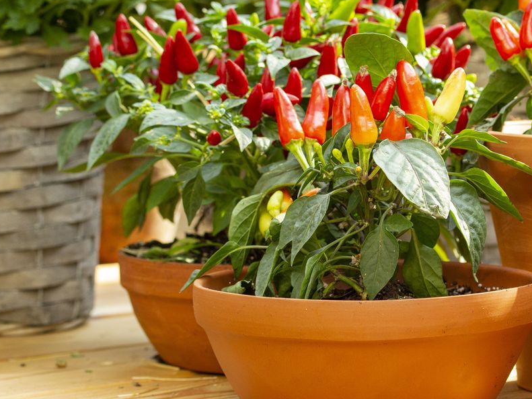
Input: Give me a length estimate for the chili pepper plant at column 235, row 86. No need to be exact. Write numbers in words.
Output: twenty-seven centimetres
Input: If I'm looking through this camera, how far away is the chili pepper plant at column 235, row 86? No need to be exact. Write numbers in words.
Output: eighty-seven centimetres
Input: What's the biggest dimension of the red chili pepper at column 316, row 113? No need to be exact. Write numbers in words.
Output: three centimetres
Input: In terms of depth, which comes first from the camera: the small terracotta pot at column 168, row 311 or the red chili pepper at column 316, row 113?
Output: the red chili pepper
